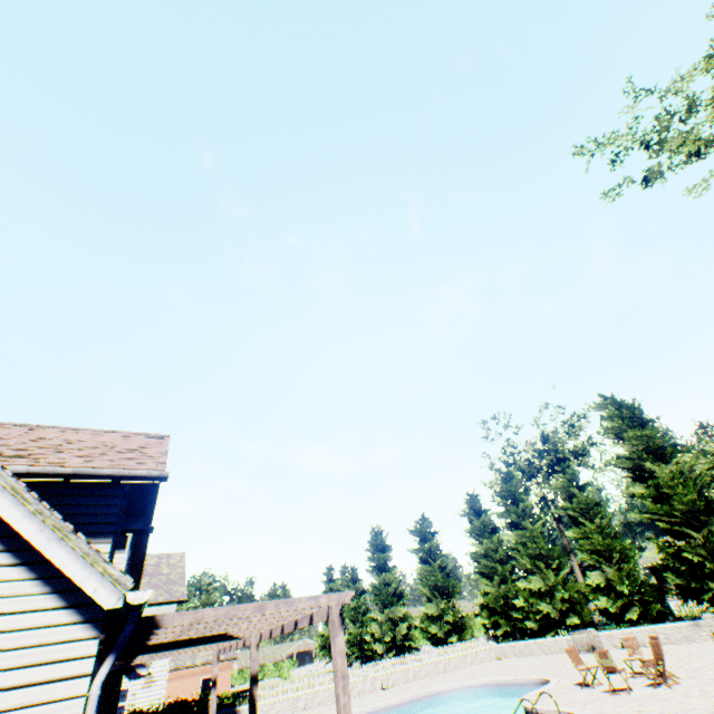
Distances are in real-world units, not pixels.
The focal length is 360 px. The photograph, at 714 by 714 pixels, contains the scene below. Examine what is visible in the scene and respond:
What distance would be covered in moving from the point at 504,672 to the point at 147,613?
2389cm

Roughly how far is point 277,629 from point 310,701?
60.7 feet

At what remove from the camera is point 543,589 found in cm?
2591

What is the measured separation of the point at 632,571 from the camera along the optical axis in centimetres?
2272

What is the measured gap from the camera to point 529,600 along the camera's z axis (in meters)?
26.2

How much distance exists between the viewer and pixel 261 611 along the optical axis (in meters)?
5.20

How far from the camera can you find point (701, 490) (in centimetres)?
2123

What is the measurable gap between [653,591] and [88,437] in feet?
98.2

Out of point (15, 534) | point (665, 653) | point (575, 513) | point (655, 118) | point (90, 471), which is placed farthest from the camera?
point (575, 513)

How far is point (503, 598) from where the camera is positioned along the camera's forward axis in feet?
95.8

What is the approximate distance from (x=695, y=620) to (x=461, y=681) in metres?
12.0

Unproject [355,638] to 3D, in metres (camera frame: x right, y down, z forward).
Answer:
(-0.20, 33.98, 43.06)

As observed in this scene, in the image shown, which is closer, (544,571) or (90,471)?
(90,471)

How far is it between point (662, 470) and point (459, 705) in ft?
57.6

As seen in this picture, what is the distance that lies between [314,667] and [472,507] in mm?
44022

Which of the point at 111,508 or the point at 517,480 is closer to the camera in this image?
the point at 111,508

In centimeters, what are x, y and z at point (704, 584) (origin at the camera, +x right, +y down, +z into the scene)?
(1821, 1189, 1870)

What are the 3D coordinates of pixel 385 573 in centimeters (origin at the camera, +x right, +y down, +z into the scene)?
(332, 2530, 4162)

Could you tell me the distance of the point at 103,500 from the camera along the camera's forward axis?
20.8 ft

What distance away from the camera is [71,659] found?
3.99m

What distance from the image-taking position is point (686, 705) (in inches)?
356

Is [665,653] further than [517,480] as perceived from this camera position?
No

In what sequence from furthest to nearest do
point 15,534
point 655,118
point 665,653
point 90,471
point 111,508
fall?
point 665,653, point 655,118, point 111,508, point 90,471, point 15,534
